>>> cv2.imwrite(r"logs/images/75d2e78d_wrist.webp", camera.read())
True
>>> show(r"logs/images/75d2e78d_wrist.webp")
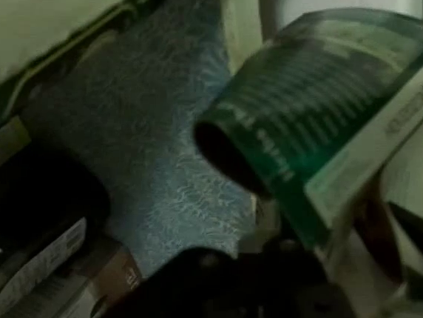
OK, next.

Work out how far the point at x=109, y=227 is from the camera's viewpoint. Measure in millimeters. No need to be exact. Approx. 446 mm
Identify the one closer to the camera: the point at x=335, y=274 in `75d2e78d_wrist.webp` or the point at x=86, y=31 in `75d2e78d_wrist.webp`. The point at x=335, y=274 in `75d2e78d_wrist.webp`
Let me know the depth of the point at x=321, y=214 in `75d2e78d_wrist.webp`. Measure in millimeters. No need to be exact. Approx. 129 mm
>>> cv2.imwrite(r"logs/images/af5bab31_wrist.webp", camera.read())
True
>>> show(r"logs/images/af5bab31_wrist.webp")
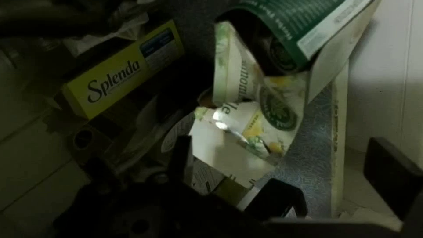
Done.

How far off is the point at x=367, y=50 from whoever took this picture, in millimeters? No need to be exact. Approx. 349 mm
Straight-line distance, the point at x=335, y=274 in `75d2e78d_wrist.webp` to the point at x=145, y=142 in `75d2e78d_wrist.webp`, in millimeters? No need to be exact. Approx. 216 mm
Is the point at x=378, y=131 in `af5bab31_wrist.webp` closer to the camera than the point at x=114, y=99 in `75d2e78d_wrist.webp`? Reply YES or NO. NO
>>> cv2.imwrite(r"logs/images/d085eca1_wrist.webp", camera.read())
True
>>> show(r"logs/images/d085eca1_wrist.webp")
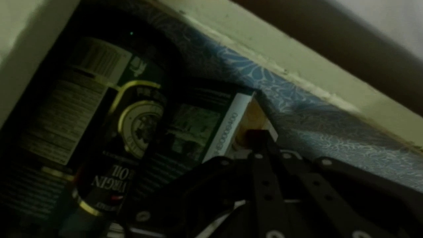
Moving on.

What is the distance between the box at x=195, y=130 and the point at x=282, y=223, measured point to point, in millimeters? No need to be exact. Approx. 93 mm
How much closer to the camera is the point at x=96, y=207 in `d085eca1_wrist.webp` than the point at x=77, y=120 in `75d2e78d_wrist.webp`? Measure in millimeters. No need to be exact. 247 mm
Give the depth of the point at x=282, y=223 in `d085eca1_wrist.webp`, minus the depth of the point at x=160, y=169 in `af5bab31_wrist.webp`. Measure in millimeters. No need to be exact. -290 mm
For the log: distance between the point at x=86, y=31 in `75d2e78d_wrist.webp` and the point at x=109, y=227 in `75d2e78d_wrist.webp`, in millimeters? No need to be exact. Approx. 271 mm
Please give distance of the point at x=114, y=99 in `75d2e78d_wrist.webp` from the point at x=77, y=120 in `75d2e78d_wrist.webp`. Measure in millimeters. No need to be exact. Approx. 53 mm
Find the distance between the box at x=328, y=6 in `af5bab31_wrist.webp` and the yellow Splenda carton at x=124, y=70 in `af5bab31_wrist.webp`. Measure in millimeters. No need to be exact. Approx. 246 mm
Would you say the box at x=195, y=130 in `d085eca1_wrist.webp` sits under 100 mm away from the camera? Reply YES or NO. NO
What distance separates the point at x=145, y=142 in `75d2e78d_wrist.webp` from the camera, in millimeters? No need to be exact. Approx. 339 mm
